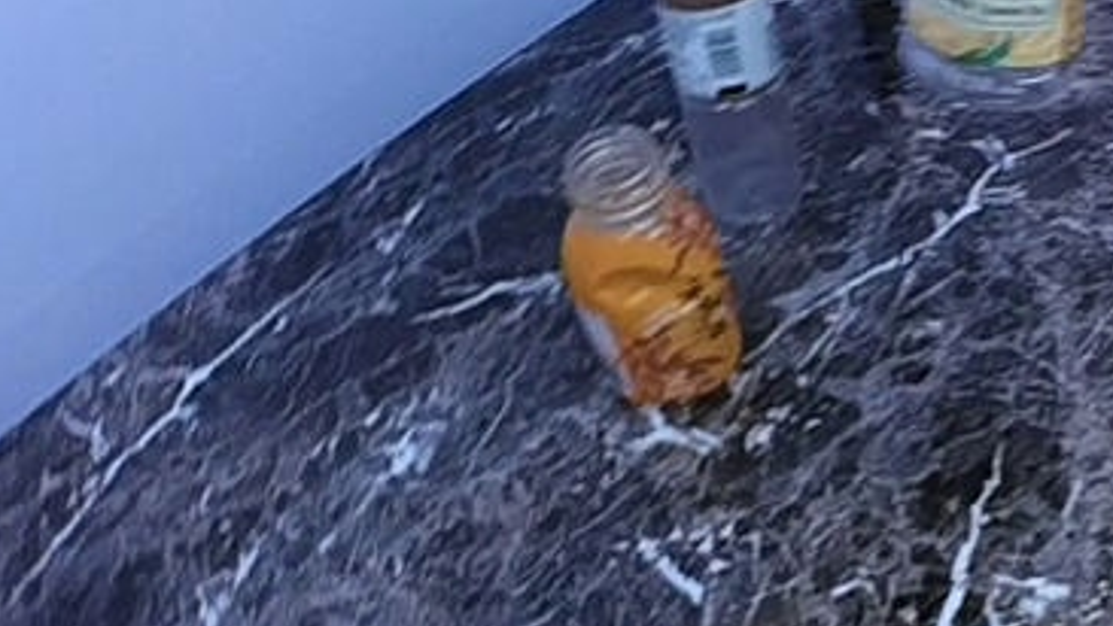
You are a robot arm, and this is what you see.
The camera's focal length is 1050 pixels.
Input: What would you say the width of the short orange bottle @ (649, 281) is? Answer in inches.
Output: roughly 2.4 in
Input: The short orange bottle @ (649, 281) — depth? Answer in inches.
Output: Depth: 15.9 in.
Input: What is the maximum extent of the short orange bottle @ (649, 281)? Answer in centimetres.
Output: Probably 11.8 cm.
